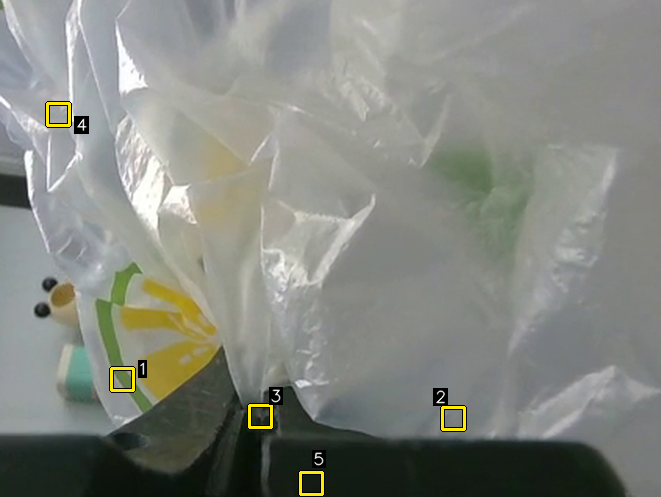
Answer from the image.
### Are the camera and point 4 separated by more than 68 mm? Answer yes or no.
Yes.

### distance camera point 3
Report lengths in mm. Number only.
85

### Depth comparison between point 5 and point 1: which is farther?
point 1

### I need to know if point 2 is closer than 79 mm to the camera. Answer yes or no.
No.

